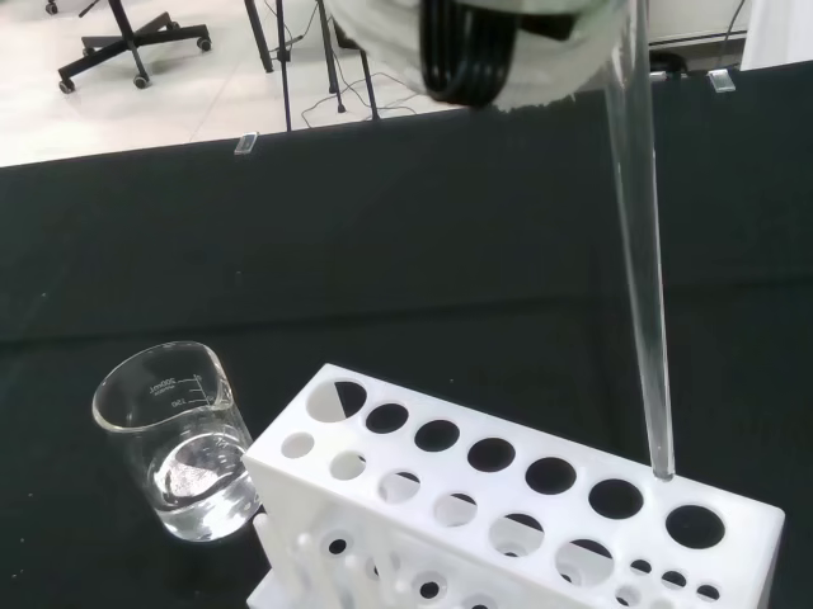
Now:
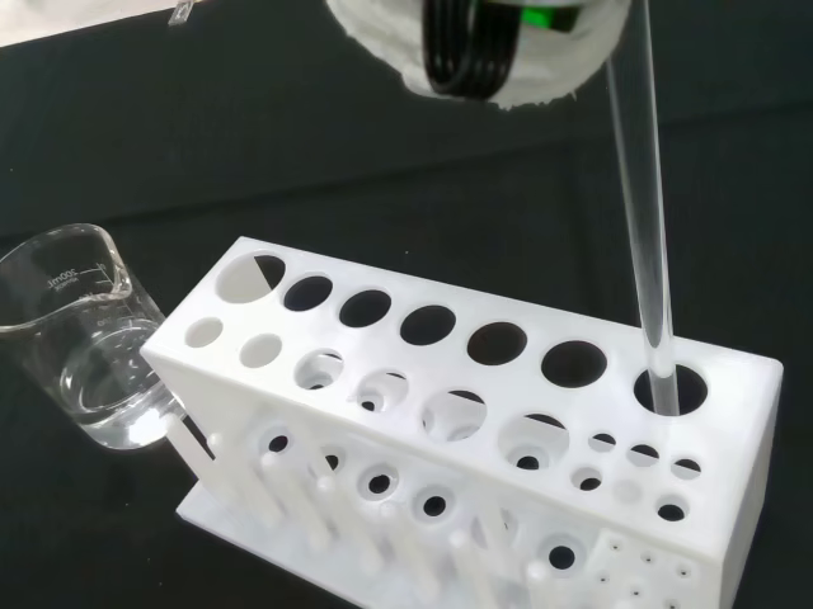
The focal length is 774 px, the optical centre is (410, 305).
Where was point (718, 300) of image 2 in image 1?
[724, 447]
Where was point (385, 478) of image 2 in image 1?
[434, 585]
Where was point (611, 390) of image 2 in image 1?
[647, 523]
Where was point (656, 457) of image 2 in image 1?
[683, 583]
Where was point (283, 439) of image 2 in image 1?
[343, 543]
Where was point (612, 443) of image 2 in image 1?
[649, 569]
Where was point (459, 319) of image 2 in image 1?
[518, 452]
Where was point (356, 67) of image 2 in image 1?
[404, 210]
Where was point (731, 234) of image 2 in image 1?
[734, 390]
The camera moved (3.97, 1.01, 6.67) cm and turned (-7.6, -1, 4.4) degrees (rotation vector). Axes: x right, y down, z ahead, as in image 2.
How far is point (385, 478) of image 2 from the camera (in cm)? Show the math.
Match in image 1: (434, 585)
Lens distortion: small
With the camera's turn undone = (434, 585) rotated by (7.6, 1, -4.4) degrees = (463, 471)
Parallax in x = 463 - 385 = 78 px
Pixels from centre = 463 - 410 = 53 px
Depth = (focal length * move right - pixels from centre * move ahead) / parallax = (774 * 3.97 - 53 * 6.67) / 78 = (3072.78 - 353.51) / 78 = 2719.27 / 78 = 34.9 cm
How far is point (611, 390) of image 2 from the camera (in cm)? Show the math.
Match in image 1: (647, 523)
Lens distortion: small
With the camera's turn undone = (647, 523) rotated by (7.6, 1, -4.4) degrees = (667, 398)
Parallax in x = 667 - 611 = 56 px
Pixels from centre = 667 - 410 = 257 px
Depth = (focal length * move right - pixels from centre * move ahead) / parallax = (774 * 3.97 - 257 * 6.67) / 56 = (3072.78 - 1714.19) / 56 = 1358.59 / 56 = 24.3 cm
